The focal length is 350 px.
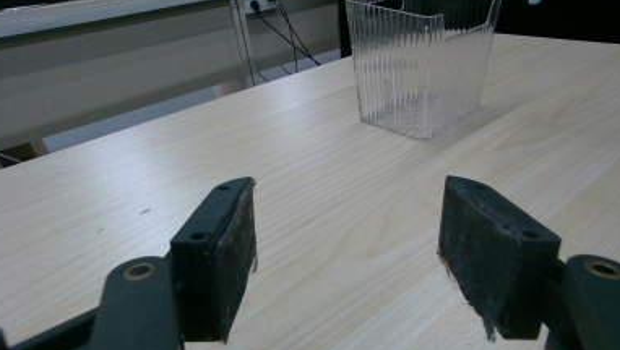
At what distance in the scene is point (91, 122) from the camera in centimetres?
127.4

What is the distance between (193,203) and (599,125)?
0.35 metres

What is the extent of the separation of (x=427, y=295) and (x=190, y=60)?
1.41m

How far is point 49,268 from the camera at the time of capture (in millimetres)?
231

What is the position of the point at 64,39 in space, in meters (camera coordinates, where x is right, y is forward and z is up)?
(-0.780, 1.140, 0.431)

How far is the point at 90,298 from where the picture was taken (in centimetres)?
20.4

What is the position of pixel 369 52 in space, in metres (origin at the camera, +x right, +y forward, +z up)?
(0.052, 0.305, 0.106)

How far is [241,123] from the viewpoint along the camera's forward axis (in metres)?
0.39

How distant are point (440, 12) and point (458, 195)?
31.3 cm

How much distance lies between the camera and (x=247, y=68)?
1.53 m

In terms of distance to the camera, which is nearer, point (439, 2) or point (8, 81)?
point (439, 2)

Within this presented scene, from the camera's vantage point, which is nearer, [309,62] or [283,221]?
[283,221]

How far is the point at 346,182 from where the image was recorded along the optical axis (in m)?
0.27

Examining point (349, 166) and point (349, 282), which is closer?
point (349, 282)

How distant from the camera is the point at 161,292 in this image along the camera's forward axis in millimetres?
62

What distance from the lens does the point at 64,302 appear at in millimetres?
205

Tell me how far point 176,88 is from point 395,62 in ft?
4.20
